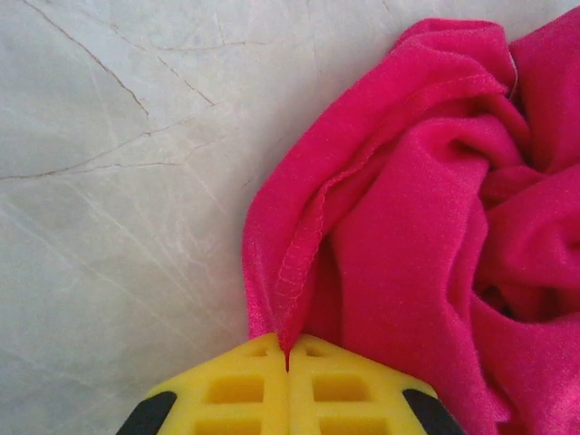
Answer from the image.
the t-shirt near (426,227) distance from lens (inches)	3.2
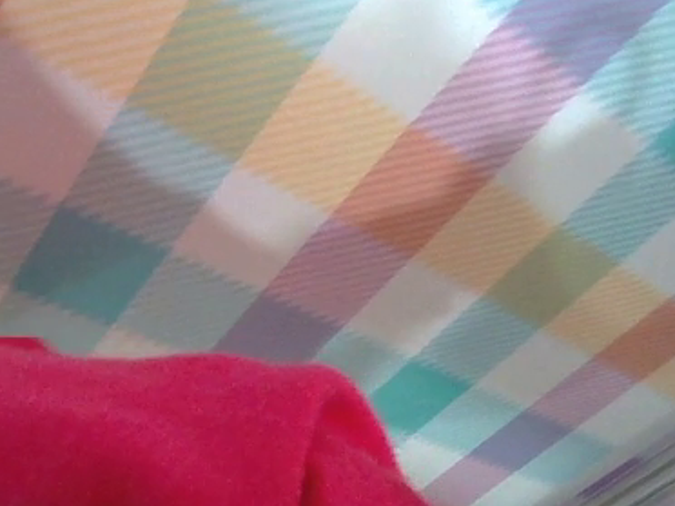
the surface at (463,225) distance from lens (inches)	22.9
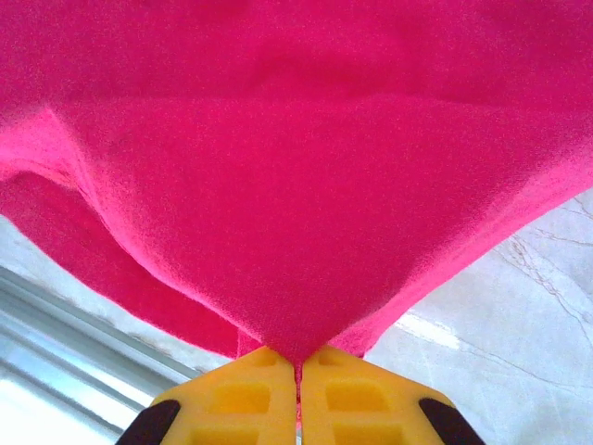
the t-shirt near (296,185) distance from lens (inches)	6.0
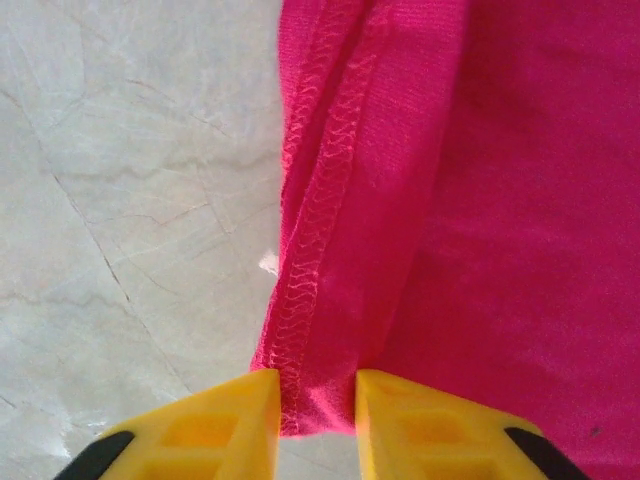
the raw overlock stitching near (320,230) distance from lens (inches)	3.2
